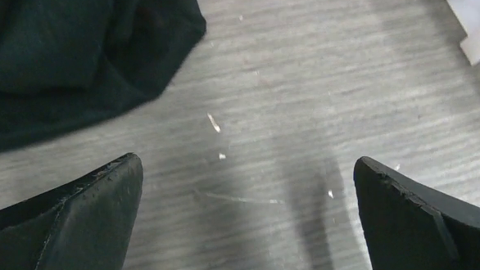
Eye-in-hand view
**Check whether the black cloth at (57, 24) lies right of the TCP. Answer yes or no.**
No

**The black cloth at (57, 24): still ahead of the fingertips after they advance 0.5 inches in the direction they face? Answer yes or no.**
Yes

